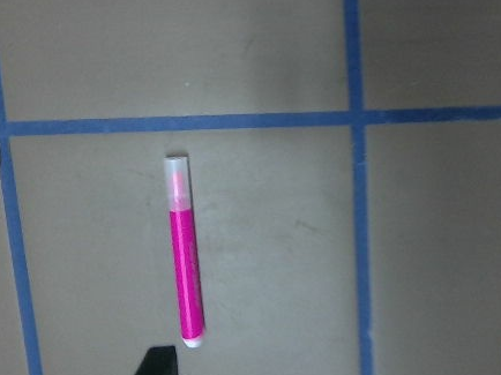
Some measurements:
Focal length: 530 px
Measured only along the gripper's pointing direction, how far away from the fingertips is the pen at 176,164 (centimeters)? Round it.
19
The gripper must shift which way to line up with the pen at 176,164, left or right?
left
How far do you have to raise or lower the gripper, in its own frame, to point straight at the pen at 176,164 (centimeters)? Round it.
4 up
